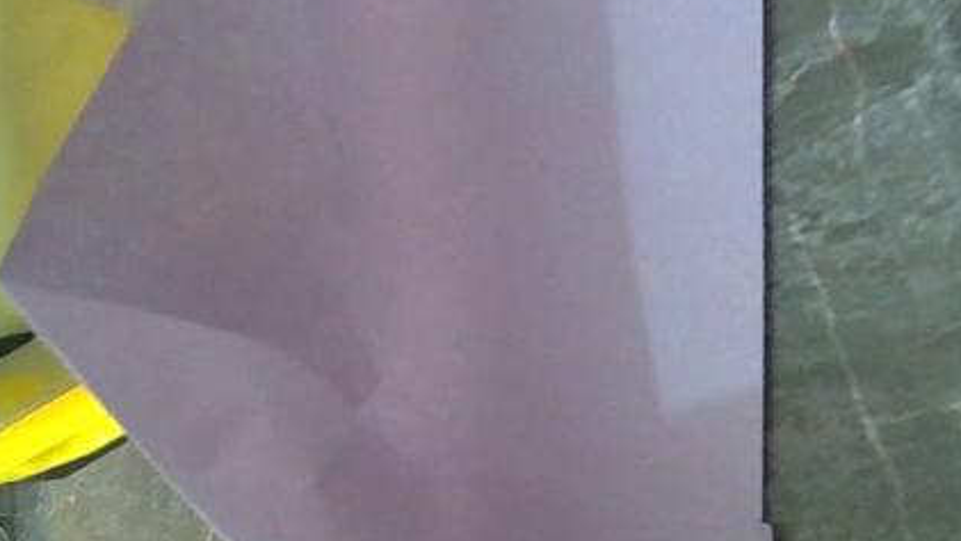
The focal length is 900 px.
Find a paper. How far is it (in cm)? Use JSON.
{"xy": [517, 284], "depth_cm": 10.2}
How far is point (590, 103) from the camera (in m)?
0.098
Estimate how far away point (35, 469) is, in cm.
12.3
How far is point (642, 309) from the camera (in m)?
0.091
